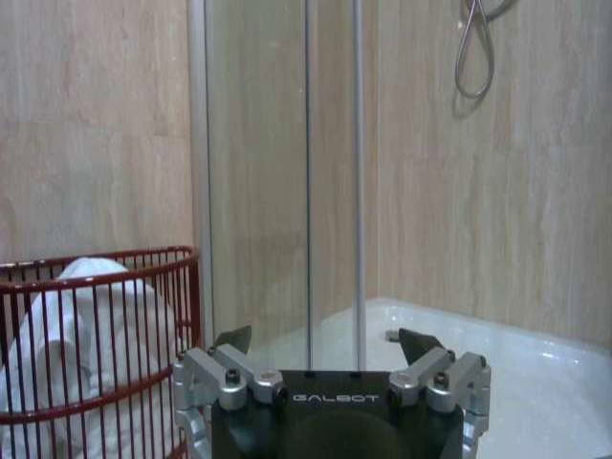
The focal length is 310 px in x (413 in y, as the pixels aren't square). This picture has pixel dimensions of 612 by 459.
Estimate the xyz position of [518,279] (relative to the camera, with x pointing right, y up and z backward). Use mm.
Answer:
(699, -115, -1034)

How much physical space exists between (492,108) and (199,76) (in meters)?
0.966

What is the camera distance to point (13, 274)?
0.551 metres

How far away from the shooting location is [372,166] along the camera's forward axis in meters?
1.281

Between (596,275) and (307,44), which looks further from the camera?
(596,275)

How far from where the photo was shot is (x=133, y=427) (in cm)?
50.3

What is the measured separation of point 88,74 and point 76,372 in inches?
17.27

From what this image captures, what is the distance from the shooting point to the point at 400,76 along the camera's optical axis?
1301 millimetres

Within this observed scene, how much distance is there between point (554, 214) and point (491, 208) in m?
0.177

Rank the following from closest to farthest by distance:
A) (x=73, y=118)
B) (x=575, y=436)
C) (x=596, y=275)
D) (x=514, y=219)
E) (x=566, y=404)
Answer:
1. (x=73, y=118)
2. (x=575, y=436)
3. (x=566, y=404)
4. (x=596, y=275)
5. (x=514, y=219)

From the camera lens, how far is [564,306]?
0.955m

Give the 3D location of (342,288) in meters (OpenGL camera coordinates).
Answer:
(0.055, -0.068, -0.523)

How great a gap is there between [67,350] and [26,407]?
0.076 m

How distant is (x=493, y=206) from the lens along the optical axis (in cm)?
108.1

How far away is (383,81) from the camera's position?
4.418ft

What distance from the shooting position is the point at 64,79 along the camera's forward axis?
0.597 meters

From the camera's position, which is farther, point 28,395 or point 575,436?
point 575,436

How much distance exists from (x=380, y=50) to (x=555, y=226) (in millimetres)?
842

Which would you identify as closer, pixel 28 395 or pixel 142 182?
pixel 28 395

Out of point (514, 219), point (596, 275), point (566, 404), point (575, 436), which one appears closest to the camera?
point (575, 436)

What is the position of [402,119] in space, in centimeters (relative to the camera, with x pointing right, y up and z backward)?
(38.5, 36.0, -129.6)

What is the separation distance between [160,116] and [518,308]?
1162 mm

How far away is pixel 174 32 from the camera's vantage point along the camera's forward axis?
2.415 ft
